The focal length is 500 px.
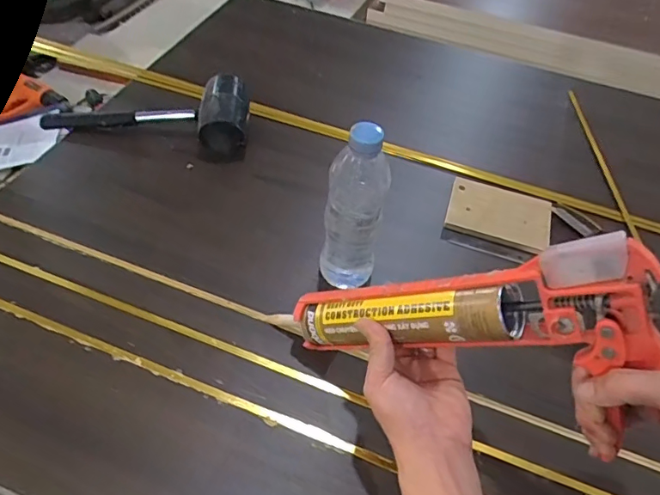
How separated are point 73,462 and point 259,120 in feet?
1.757

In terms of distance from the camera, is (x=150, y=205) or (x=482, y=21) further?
(x=482, y=21)

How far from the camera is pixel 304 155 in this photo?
0.757m

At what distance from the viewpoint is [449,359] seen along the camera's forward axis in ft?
1.517

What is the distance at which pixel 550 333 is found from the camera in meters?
0.380

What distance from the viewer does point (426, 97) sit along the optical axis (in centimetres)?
85.5

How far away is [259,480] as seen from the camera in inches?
18.27

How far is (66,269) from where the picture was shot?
1.955 feet

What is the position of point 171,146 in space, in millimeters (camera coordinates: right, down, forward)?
(-234, -149, 745)

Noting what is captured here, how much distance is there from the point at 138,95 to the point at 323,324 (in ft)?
1.732

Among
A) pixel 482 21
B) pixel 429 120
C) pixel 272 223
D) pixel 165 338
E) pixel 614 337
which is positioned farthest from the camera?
pixel 482 21

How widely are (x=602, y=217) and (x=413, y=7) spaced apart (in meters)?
1.317

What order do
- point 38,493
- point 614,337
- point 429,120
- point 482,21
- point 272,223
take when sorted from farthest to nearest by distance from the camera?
point 482,21, point 429,120, point 272,223, point 38,493, point 614,337

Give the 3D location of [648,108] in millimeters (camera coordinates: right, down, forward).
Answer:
(577, -251, 914)

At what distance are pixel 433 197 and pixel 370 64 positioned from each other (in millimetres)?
319

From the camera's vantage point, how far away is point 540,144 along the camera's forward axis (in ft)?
2.602

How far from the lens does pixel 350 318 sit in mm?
476

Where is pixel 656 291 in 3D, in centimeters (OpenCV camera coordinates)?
(21.7, 2.9, 33.6)

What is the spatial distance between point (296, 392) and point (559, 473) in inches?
10.52

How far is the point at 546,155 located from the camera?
30.83 inches

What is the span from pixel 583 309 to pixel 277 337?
0.314 metres

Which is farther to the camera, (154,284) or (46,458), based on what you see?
(154,284)
